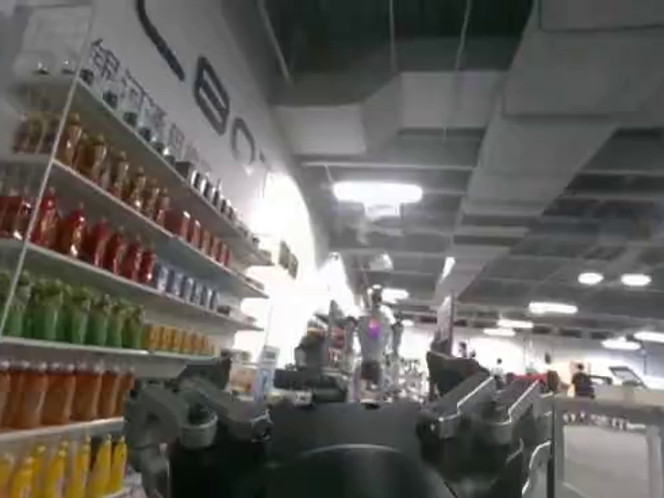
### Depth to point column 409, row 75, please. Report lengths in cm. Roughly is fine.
Roughly 490 cm.

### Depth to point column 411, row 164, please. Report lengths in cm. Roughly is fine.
Roughly 621 cm.

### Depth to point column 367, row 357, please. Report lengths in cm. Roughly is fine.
Roughly 383 cm.

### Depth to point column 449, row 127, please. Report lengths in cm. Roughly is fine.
Roughly 601 cm.

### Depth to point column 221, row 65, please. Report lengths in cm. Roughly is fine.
Roughly 371 cm.

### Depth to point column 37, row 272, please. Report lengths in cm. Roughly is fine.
Roughly 169 cm.

